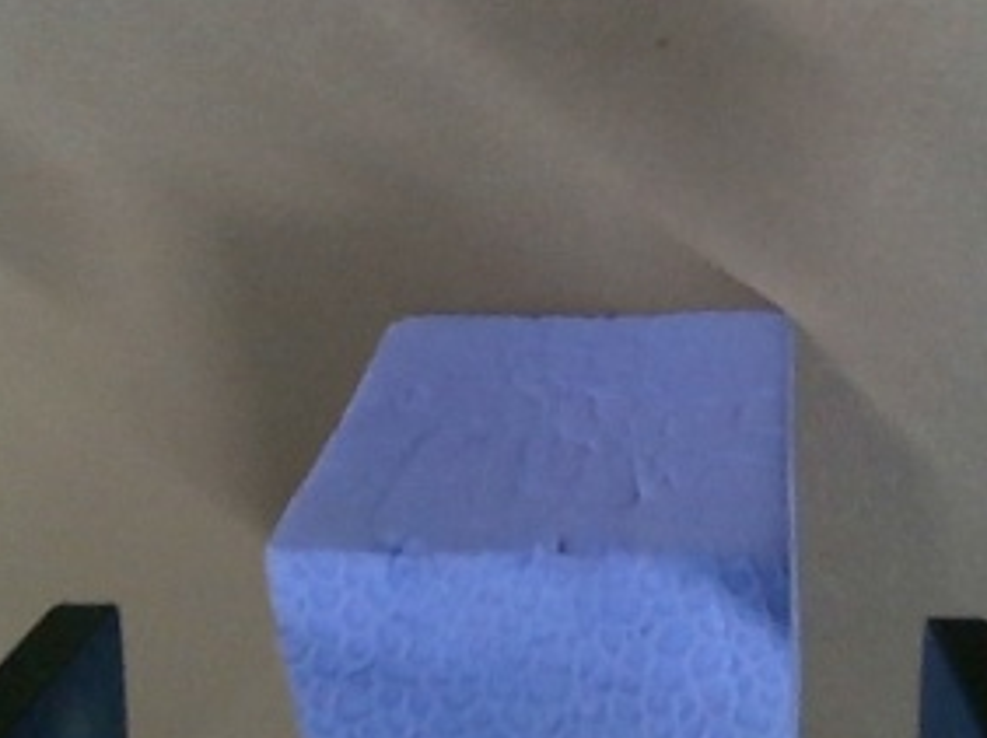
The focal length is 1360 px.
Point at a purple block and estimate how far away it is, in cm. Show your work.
Position in the image: (533, 554)
Edge pixels: (283, 649), (797, 639)
Span in pixels = √((797 - 283)² + (649 - 639)²) = 514 px
Physical span ≈ 5.8 cm
Distance = focal length × physical span / span in pixels = 1360 × 5.8 / 514 = 15.3 cm
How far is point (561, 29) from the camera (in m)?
0.19
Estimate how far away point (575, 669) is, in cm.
15.0
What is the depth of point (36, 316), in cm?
21.4
